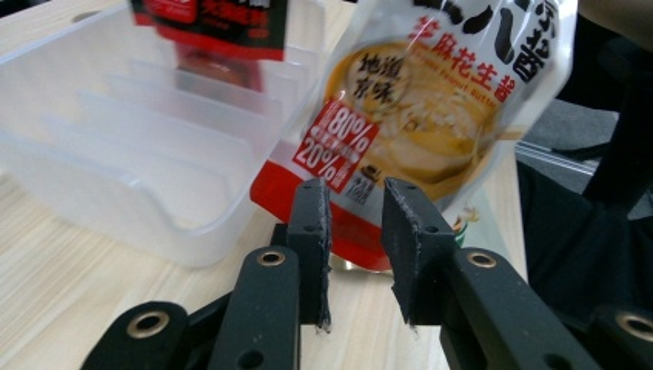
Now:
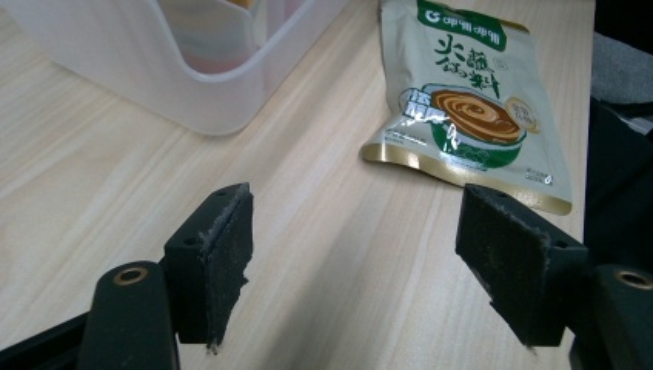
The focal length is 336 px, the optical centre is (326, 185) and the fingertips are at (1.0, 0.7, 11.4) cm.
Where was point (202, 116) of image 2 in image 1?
[190, 255]
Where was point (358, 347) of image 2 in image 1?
out of view
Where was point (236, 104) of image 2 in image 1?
[218, 244]
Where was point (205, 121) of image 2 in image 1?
[193, 257]
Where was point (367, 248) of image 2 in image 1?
[344, 353]
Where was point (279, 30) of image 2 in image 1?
[243, 190]
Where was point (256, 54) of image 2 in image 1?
[230, 209]
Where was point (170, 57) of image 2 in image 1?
[164, 224]
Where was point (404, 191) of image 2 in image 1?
[370, 293]
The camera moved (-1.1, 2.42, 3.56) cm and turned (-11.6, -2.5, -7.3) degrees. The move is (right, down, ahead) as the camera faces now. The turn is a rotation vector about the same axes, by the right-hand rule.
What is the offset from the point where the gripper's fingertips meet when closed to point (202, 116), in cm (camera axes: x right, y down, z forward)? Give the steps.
Match in image 1: (190, 255)
Lens distortion: small
With the camera's turn undone = (190, 255) rotated by (11.6, 2.5, 7.3) degrees = (206, 169)
Shift in y = 169 - 116 = 53 px
Pixels from centre = 169 - 185 = -16 px
Depth = (focal length * move down - pixels from centre * move ahead) / shift = (336 * 2.42 - (-16) * 3.56) / 53 = (813.12 - (-56.96)) / 53 = 870.08 / 53 = 16.4 cm
Right of the camera = (x - centre x) * depth / focal length = (202 - 326) * 16.4 / 336 = -6.1 cm
Down from the camera = (y - centre y) * depth / focal length = (116 - 185) * 16.4 / 336 = -3.4 cm
From the fingertips = (right, down, depth) - fingertips = (-6.1, -3.4, 16.4) - (1.0, 0.7, 11.4) = (-7.1, -4.1, 5.0) cm
Is that point where the fingertips would close? no
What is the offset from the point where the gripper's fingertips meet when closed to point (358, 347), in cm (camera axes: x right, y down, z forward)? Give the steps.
Match in image 1: out of view, so can't triangulate
Estimated depth ~ 14.1 cm
Right of the camera = (x - centre x) * depth / focal length = (358 - 326) * 14.1 / 336 = 1.3 cm
Down from the camera = (y - centre y) * depth / focal length = (347 - 185) * 14.1 / 336 = 6.8 cm
From the fingertips = (right, down, depth) - fingertips = (1.3, 6.8, 14.1) - (1.0, 0.7, 11.4) = (0.3, 6.1, 2.7) cm
Is that point where the fingertips would close? no
